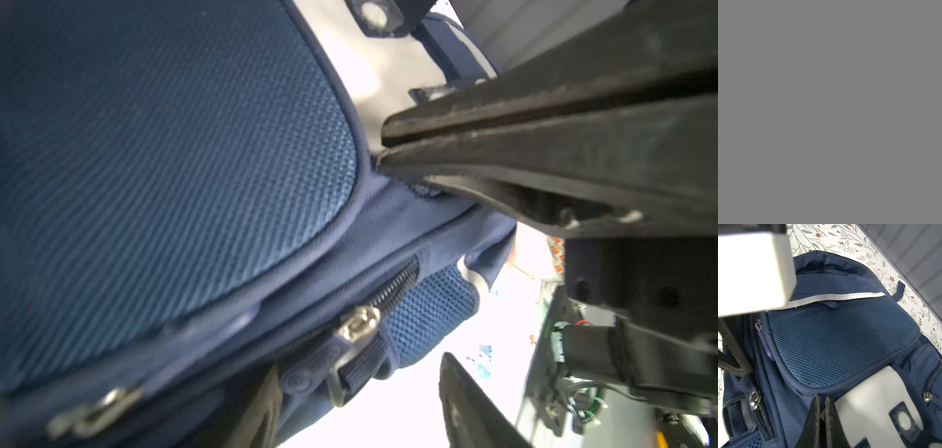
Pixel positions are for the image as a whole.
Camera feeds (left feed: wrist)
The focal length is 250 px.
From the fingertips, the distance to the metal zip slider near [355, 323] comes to 0.9 inches.
